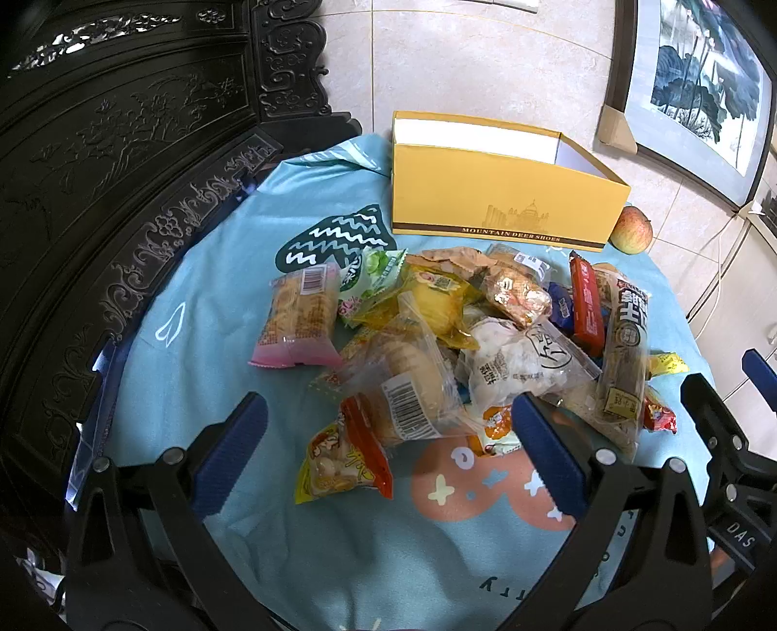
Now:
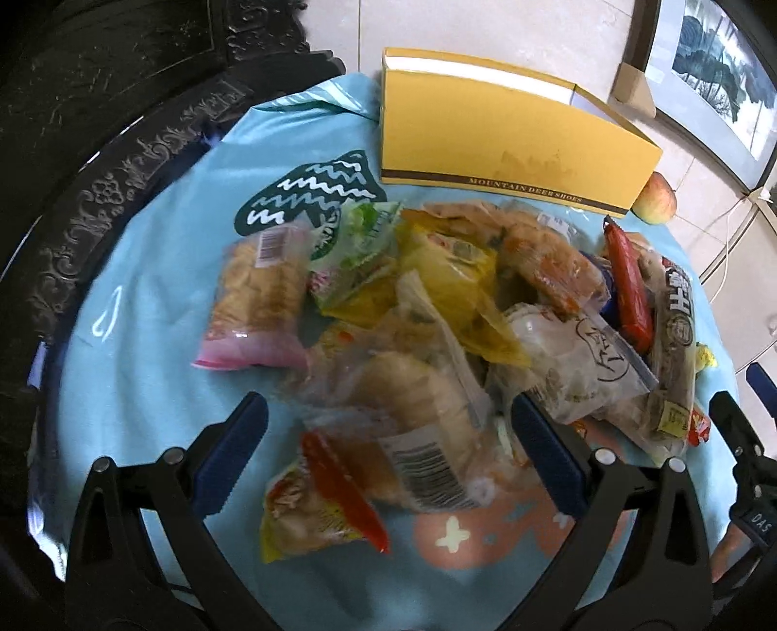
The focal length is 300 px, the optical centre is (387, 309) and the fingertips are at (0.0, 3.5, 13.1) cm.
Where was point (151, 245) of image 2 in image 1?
[206, 274]
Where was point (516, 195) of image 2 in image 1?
[501, 240]
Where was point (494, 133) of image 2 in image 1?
[481, 191]
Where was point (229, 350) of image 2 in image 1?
[279, 353]
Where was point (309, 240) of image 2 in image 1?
[339, 277]
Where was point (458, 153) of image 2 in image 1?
[452, 209]
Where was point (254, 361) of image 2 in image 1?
[298, 361]
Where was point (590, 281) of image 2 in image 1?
[539, 300]
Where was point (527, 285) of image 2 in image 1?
[493, 306]
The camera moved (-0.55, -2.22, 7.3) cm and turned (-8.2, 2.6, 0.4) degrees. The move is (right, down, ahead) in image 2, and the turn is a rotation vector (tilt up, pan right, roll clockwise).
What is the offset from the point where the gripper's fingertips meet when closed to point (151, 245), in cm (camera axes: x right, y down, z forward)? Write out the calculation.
In image 1: (206, 274)
Lens distortion: too large to triangulate
Depth by eye ≈ 20.8 cm
Right of the camera ≈ -21.7 cm
Down from the camera ≈ -5.9 cm
From the fingertips = (right, down, depth) − fingertips = (-21.7, -5.9, 20.8) − (0.0, 3.5, 13.1) = (-21.7, -9.4, 7.7) cm
If I closed now, would that point be between the fingertips? no
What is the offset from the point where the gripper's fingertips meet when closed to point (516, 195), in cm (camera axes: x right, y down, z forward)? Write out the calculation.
In image 1: (501, 240)
Lens distortion: too large to triangulate
Depth by eye ≈ 28.7 cm
Right of the camera ≈ 14.1 cm
Down from the camera ≈ -12.4 cm
From the fingertips = (right, down, depth) − fingertips = (14.1, -12.4, 28.7) − (0.0, 3.5, 13.1) = (14.1, -15.9, 15.6) cm
If I closed now, would that point be between the fingertips? no
